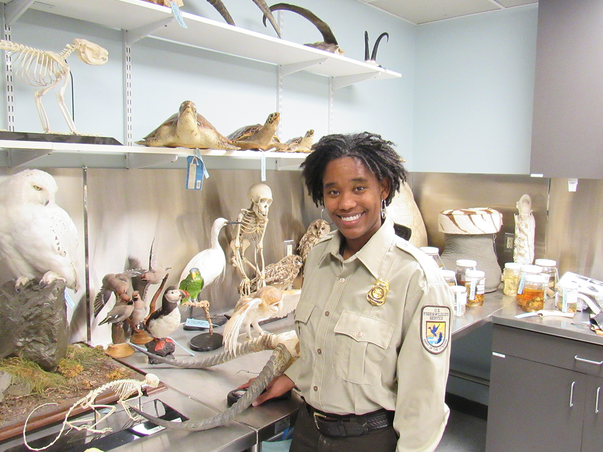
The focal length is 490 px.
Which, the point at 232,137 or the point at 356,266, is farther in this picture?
the point at 232,137

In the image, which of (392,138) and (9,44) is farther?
(392,138)

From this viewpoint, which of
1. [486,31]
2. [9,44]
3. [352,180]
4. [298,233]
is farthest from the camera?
[486,31]

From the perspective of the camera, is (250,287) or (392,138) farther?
(392,138)

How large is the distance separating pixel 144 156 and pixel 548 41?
2.24 meters

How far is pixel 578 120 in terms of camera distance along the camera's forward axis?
8.48 feet

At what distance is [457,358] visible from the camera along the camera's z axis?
3.47m

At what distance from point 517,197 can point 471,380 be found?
1296 mm

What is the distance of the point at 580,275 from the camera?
9.50 feet

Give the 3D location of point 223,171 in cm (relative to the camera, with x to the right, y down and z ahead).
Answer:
(-38, -26, 240)

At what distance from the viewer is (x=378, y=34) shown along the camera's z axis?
3273 millimetres

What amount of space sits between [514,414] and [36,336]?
2.14 meters

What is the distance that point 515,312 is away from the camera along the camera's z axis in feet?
8.10

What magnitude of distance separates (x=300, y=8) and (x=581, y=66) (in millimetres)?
1523

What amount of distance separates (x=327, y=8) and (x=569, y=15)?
134 cm

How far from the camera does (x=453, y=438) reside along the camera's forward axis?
302cm

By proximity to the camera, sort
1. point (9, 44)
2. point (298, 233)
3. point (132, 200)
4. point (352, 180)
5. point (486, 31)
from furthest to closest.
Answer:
point (486, 31) > point (298, 233) > point (132, 200) > point (9, 44) > point (352, 180)

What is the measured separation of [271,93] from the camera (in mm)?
2623

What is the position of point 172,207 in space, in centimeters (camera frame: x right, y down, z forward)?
(-57, -8, 219)

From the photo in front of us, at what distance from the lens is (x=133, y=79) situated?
6.76ft

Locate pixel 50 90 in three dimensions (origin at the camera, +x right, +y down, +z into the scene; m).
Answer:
(-0.91, -0.49, 1.81)

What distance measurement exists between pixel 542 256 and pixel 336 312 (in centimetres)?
223

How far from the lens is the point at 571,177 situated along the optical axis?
2668 mm
